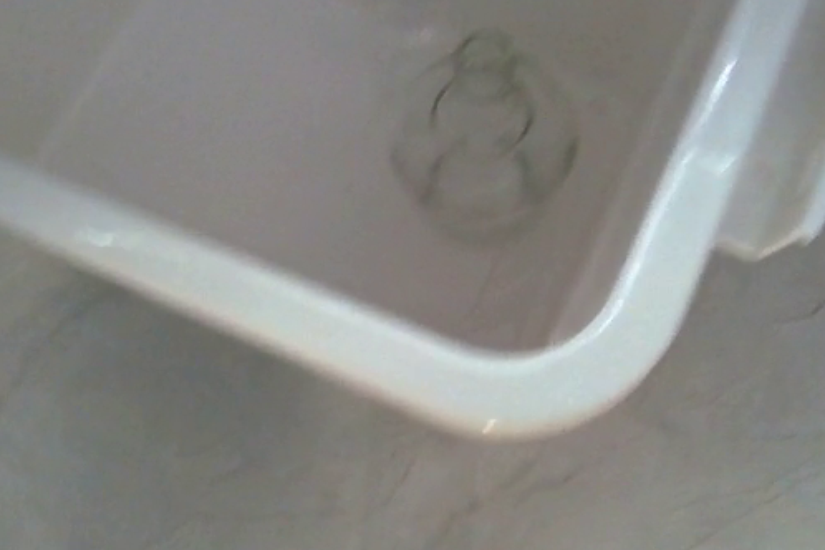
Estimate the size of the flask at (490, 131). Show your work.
Physical size: about 9.2 cm
Opposite edges: (422, 205), (545, 74)
Apparent size = sqrt((545 - 422)^2 + (205 - 74)^2) = 180 px
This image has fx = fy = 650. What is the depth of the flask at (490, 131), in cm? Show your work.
Distance from the camera = focal length * physical size / apparent size = 650 * 9.2 / 180 = 33.2 cm
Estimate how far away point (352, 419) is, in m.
0.29
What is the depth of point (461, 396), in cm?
11.4
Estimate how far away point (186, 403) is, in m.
0.30
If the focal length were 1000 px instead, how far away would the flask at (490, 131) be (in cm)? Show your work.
Distance from the camera = focal length * physical size / apparent size = 1000 * 9.2 / 180 = 51.1 cm
